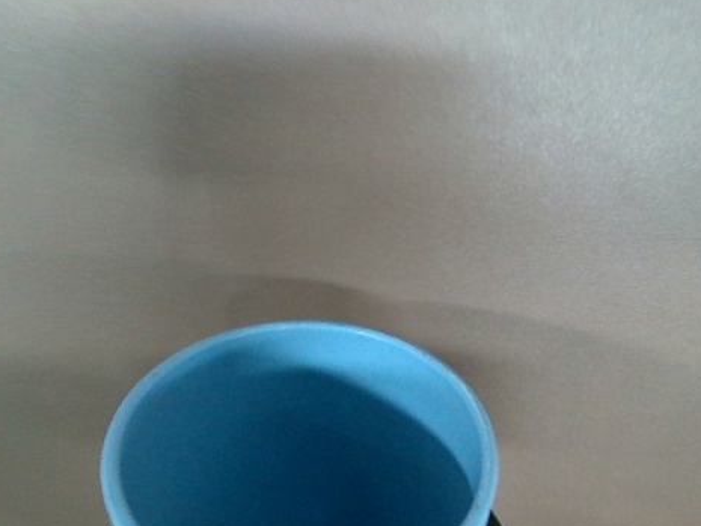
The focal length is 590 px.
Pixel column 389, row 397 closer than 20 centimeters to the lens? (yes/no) yes
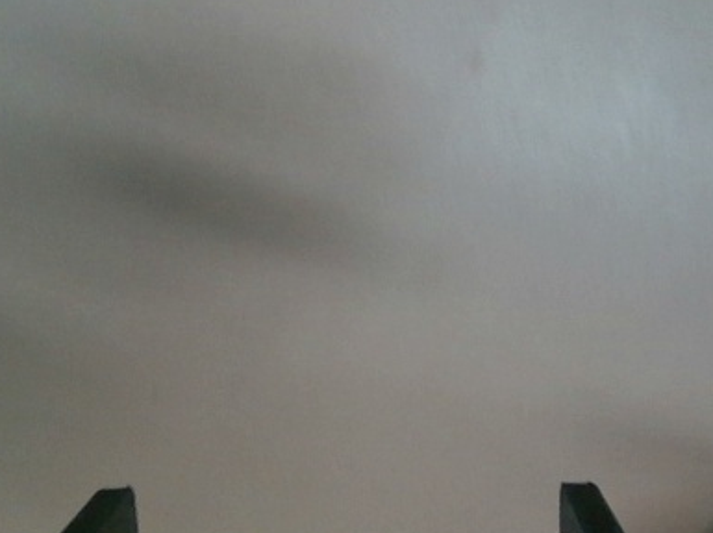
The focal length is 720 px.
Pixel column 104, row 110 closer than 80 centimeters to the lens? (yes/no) yes
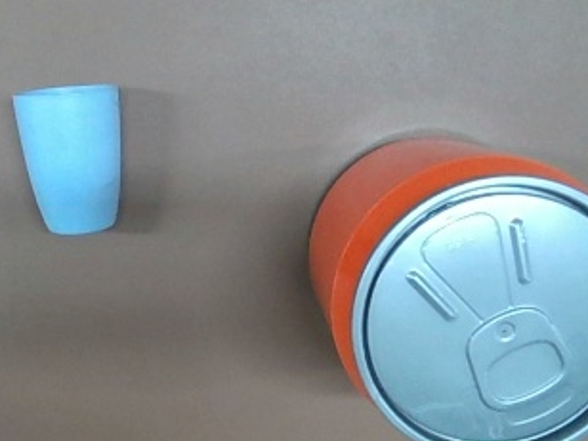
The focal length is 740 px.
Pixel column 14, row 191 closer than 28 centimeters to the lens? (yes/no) no
